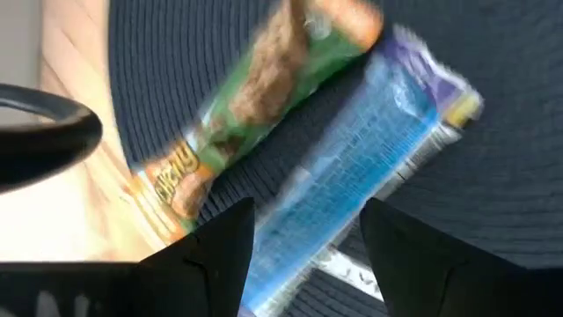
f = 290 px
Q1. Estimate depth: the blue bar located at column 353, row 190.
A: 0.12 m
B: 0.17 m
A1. A: 0.12 m

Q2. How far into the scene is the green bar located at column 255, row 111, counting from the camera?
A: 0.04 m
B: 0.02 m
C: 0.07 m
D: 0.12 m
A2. D: 0.12 m

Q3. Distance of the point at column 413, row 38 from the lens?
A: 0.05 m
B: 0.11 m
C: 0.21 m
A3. B: 0.11 m

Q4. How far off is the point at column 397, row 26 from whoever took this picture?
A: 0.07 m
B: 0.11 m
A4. B: 0.11 m

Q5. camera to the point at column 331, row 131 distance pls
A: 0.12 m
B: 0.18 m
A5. A: 0.12 m

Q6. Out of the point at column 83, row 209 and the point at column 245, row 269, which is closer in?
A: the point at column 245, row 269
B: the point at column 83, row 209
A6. A: the point at column 245, row 269

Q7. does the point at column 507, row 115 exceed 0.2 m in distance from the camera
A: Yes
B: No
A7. B: No

